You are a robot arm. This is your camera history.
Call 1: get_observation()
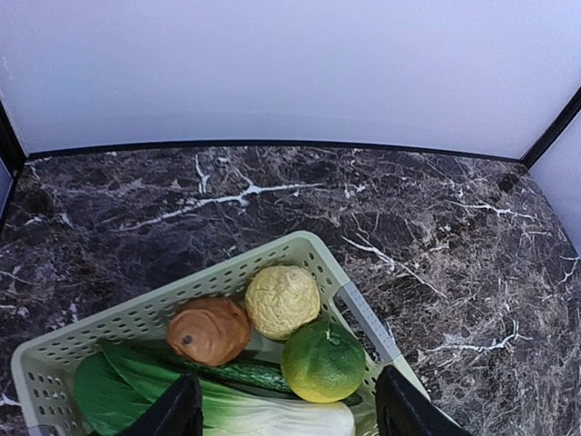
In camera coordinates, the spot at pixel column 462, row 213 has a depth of 19.0 inches.
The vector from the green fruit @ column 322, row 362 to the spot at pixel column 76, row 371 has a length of 7.7 inches.
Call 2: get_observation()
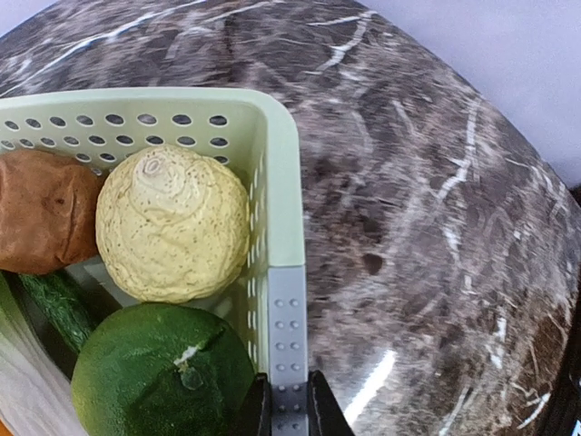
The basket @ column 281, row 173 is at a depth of 3.7 inches.
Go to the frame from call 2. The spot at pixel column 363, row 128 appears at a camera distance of 9.7 inches.
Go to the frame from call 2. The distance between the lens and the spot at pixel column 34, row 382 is 5.2 inches.
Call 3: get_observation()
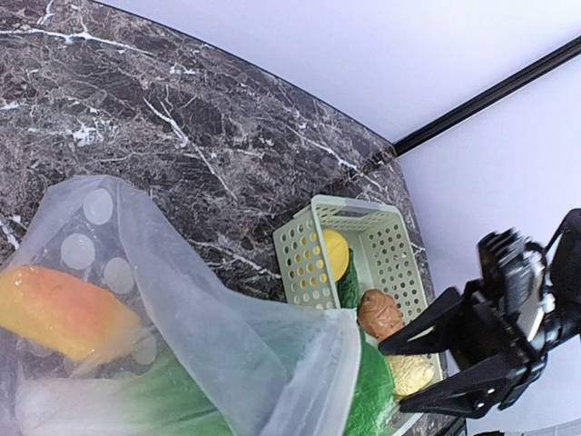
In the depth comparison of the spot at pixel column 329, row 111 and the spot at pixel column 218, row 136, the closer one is the spot at pixel column 218, row 136.
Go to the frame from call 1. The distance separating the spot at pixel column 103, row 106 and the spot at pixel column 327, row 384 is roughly 17.2 inches.
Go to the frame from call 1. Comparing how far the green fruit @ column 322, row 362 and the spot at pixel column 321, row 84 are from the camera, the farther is the spot at pixel column 321, row 84.
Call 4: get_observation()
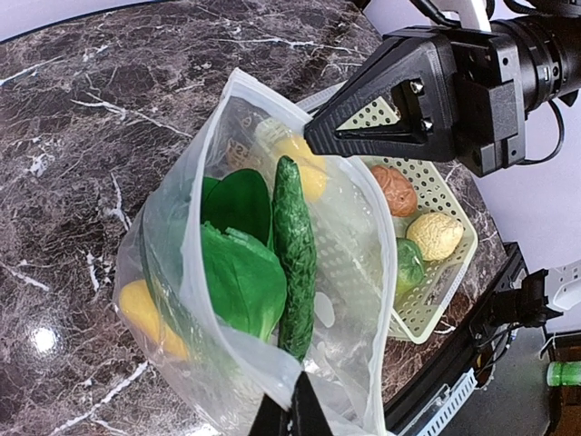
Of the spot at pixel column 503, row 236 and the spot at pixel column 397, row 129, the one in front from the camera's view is the spot at pixel column 397, row 129.
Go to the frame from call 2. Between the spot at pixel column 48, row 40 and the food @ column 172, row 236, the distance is 12.2 inches.
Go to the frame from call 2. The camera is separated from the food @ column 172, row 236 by 4.0 inches.
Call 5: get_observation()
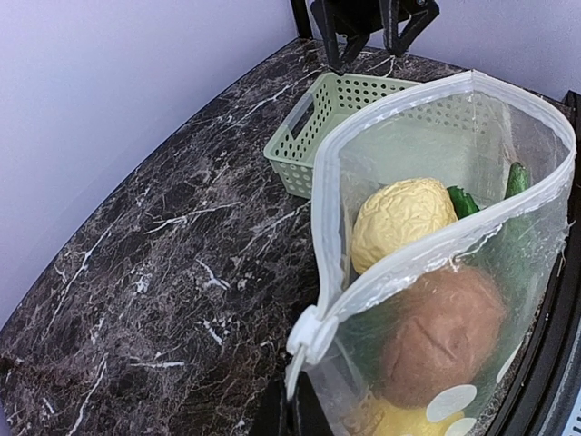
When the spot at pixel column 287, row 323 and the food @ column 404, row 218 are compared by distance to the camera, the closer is the food @ column 404, row 218.
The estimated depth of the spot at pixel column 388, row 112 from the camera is 7.0 inches.
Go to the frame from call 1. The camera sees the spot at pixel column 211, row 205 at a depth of 15.2 inches.
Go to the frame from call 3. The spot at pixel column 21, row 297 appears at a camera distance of 5.6 inches.
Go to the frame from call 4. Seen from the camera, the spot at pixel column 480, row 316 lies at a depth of 18.1 inches.
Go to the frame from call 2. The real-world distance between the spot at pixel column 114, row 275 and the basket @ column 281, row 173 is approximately 2.9 inches.
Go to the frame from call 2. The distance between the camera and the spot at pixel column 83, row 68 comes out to 8.6 inches.
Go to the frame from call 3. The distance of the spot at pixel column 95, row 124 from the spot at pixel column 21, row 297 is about 8.1 inches.
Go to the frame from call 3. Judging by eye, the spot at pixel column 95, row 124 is 11.0 inches from the camera.
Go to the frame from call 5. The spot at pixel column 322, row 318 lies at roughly 3.3 inches from the camera.
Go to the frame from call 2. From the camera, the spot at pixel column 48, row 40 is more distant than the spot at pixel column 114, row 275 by 4.7 inches.
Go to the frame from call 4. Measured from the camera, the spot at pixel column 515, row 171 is 21.7 inches away.
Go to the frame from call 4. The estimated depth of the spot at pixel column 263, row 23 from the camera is 18.7 inches.
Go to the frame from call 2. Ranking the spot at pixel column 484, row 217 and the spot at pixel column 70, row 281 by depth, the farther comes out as the spot at pixel column 484, row 217.
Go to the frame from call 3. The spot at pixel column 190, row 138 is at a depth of 14.1 inches.
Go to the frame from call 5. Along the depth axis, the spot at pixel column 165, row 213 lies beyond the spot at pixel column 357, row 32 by 9.0 inches.
